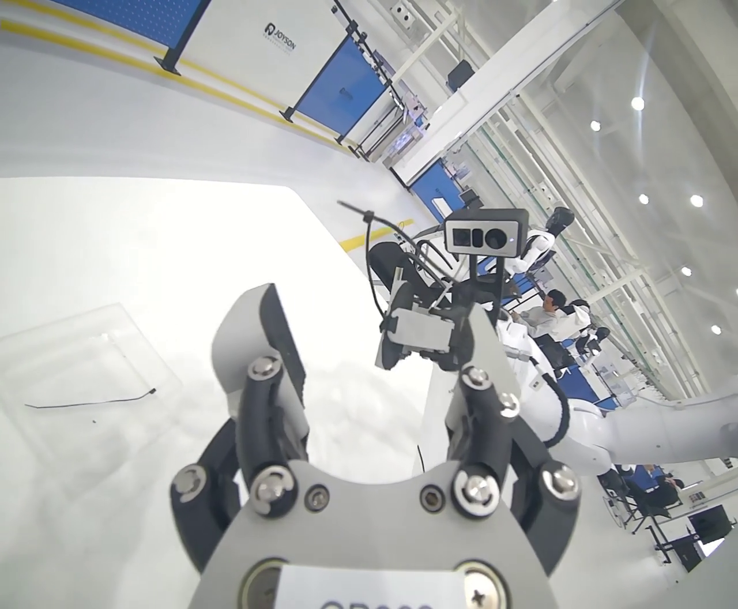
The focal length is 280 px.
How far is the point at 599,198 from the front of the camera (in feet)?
15.812

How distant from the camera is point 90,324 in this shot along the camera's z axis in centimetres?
23.4

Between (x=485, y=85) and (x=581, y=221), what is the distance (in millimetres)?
3024

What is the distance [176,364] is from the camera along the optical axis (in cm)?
27.3

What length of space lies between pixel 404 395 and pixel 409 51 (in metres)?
5.648

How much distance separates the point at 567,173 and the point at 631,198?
3.894 ft

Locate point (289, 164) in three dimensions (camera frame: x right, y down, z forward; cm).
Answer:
(-76.9, -125.3, 242.9)

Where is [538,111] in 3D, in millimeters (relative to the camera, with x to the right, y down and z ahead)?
(2784, -3318, 4533)

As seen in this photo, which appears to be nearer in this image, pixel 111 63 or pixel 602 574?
pixel 111 63

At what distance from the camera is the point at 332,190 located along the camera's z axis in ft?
9.419

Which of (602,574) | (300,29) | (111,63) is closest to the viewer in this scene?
(111,63)

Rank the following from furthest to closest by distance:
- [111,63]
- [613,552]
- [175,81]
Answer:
[613,552] > [175,81] > [111,63]

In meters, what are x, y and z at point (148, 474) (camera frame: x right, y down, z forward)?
(-0.183, 0.137, 0.209)

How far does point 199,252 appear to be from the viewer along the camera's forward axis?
37.2cm

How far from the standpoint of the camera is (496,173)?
5415mm

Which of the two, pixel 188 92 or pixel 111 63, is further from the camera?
pixel 188 92

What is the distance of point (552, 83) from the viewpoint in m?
4.307

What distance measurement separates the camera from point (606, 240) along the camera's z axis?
4.917 metres

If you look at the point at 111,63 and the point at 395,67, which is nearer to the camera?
the point at 111,63

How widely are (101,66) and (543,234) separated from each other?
308.3 centimetres

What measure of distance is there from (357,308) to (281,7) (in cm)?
266.5

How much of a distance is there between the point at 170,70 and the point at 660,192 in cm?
655.8

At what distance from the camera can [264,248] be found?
1.586 feet
